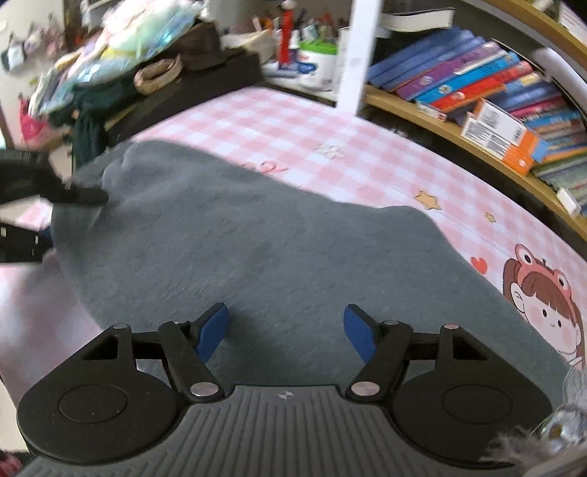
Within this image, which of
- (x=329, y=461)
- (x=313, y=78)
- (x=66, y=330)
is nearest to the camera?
(x=329, y=461)

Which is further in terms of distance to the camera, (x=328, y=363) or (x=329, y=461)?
(x=328, y=363)

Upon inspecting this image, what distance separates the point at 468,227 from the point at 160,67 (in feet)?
1.869

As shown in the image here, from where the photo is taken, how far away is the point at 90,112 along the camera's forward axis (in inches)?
12.17

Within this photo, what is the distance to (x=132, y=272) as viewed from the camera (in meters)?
0.152

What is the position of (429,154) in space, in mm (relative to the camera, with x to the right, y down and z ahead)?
(233, -147, 382)

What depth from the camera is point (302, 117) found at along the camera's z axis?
15.82 inches

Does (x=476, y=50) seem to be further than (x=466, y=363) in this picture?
Yes

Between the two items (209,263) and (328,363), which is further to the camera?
(209,263)

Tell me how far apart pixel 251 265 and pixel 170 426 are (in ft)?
0.409

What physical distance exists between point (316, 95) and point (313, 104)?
12.1 centimetres

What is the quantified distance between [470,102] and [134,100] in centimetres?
59.5

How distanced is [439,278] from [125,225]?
0.238 metres

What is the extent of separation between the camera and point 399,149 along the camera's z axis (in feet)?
1.219

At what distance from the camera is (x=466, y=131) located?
0.358 metres

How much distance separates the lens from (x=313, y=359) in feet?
0.440

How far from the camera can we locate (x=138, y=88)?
38.2 centimetres

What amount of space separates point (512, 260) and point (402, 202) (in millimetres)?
166

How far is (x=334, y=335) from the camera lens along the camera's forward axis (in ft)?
0.467

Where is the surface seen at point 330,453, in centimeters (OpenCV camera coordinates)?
(0.8, 3.7, 3.8)

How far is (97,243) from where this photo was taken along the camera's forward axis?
166 mm

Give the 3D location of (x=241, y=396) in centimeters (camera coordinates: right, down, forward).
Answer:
(-1.0, 3.4, 5.4)

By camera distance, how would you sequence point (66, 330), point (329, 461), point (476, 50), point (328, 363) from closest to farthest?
point (329, 461), point (328, 363), point (66, 330), point (476, 50)
